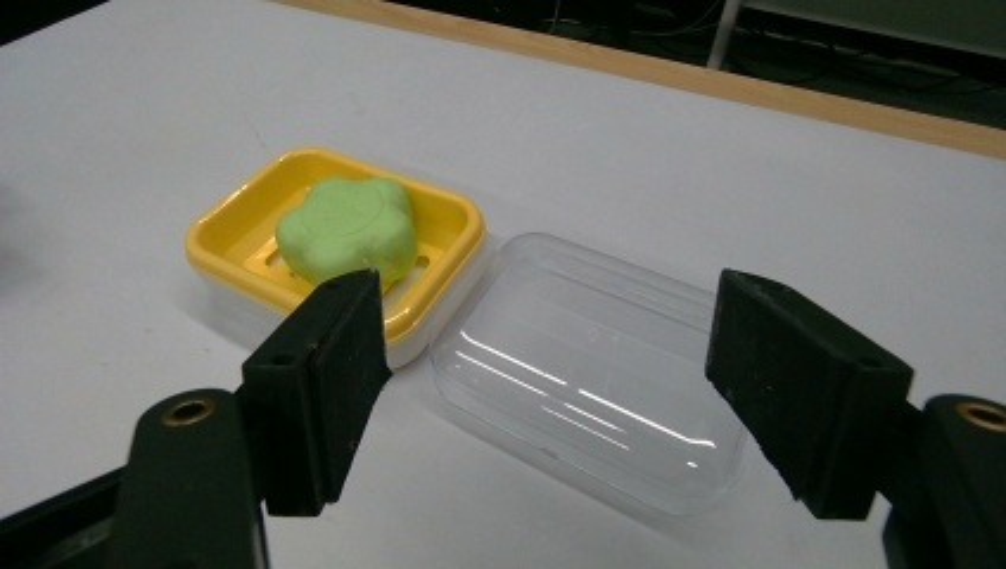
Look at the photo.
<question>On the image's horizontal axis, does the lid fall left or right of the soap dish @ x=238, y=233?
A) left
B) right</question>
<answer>B)</answer>
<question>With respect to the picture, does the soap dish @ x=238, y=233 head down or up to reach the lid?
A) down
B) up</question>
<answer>A)</answer>
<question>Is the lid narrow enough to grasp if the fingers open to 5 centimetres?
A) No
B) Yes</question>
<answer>A)</answer>
